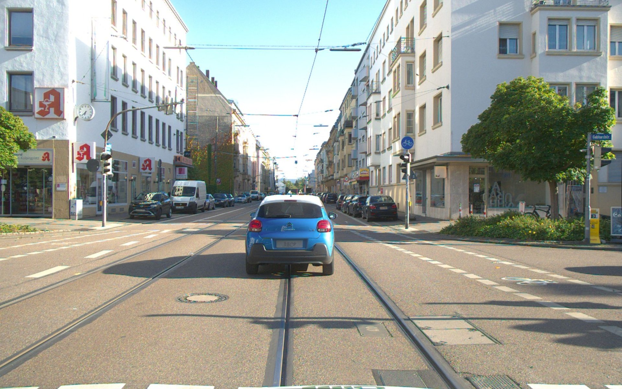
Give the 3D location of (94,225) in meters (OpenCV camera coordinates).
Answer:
(-10.66, 1.57, 25.11)

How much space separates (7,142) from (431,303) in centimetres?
1845

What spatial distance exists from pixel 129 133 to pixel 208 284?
30394mm

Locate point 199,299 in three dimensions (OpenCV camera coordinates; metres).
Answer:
(-1.74, 1.53, 7.79)

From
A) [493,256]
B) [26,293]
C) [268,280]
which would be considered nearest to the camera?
[26,293]

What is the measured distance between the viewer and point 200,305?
730cm

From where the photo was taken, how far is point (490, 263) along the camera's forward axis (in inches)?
482

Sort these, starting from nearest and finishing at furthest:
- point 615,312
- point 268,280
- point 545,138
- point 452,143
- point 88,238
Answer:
point 615,312 → point 268,280 → point 545,138 → point 88,238 → point 452,143

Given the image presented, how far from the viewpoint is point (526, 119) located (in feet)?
58.3

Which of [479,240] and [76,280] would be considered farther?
[479,240]

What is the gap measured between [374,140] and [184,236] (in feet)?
114

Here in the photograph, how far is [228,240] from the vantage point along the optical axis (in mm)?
17506

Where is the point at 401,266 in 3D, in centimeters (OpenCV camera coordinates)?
(185, 156, 1137)

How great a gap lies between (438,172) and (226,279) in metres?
20.7

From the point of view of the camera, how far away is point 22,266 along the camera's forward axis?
11256mm

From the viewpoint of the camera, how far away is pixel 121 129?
3509 centimetres

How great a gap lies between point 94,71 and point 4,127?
10.6 meters

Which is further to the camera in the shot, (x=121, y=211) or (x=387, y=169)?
(x=387, y=169)

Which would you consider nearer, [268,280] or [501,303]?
[501,303]

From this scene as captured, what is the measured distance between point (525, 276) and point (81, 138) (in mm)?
25311

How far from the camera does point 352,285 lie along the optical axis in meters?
9.11

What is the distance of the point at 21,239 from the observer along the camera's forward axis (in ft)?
60.9

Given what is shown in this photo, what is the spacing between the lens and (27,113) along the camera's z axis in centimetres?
2737
